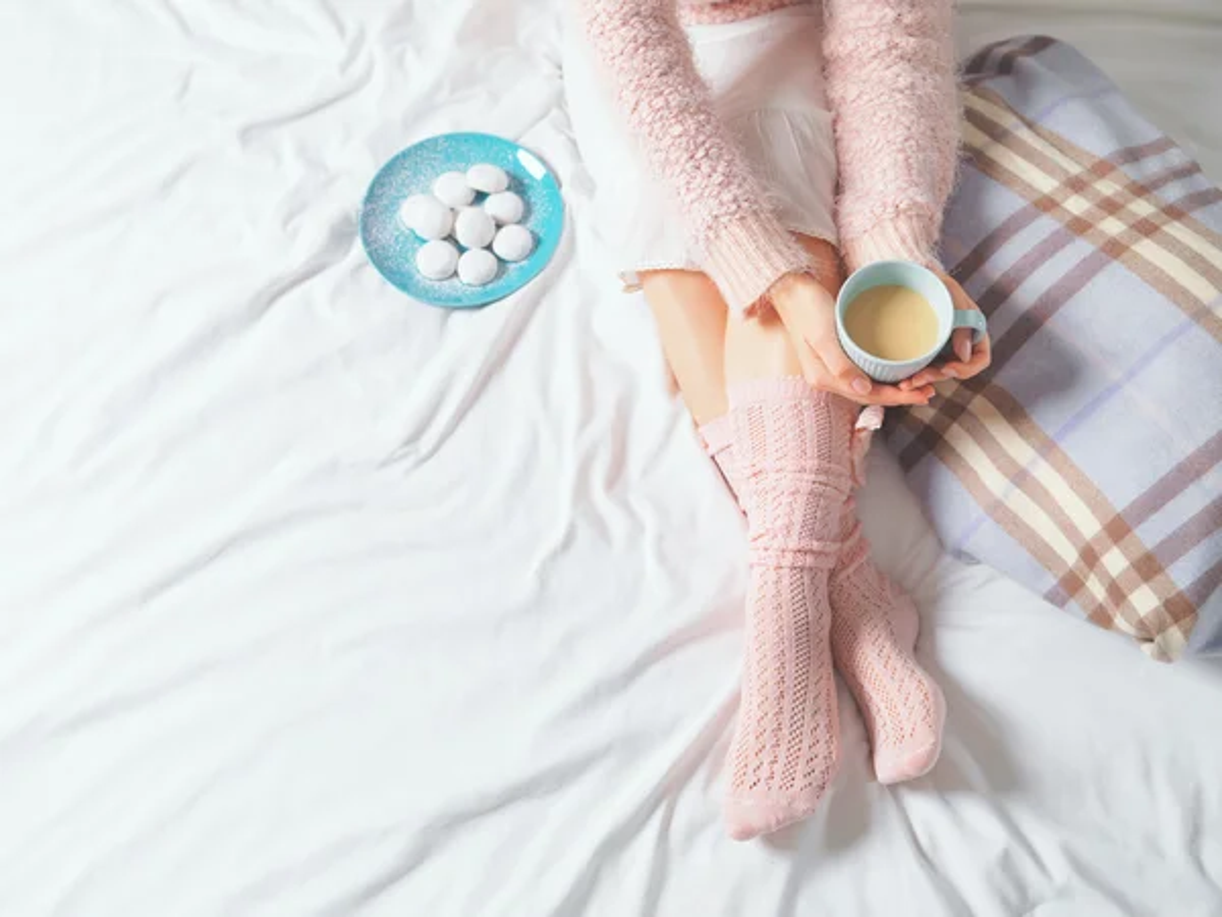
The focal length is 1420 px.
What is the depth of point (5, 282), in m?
1.370
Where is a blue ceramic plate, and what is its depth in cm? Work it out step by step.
Pixel: (420, 180)
Endpoints: (361, 233), (561, 198)
Size in pixels = √((561 − 361)² + (233 − 198)²) = 203 px
Real size ≈ 20.4 cm
Depth = focal length × real size / size in pixels = 1420 × 20.4 / 203 = 142.7 cm
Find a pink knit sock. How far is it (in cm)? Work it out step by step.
Pixel: (787, 604)
Endpoints: (774, 828), (791, 380)
Size in pixels = √((791 − 774)² + (828 − 380)²) = 448 px
Real size ≈ 37.2 cm
Depth = focal length × real size / size in pixels = 1420 × 37.2 / 448 = 117.9 cm
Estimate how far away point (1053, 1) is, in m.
1.472
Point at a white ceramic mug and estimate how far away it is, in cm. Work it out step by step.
Pixel: (927, 294)
Endpoints: (836, 314), (982, 316)
Size in pixels = √((982 − 836)² + (316 − 314)²) = 146 px
Real size ≈ 11.6 cm
Depth = focal length × real size / size in pixels = 1420 × 11.6 / 146 = 112.8 cm
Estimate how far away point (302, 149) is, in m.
1.451
